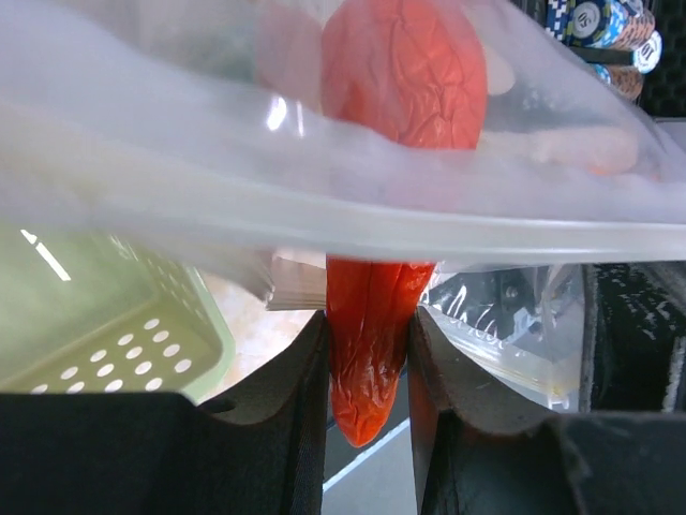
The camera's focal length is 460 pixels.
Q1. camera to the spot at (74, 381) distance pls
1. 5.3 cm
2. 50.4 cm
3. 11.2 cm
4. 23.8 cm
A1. 4

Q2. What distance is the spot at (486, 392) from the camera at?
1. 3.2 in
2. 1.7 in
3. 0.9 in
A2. 1

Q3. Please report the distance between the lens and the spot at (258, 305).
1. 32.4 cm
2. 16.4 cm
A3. 1

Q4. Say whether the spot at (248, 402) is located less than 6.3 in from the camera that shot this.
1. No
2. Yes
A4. 2

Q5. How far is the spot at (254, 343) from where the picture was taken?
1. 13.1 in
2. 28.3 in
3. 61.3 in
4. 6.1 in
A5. 1

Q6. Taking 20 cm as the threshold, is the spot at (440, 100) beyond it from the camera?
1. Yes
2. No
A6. 2

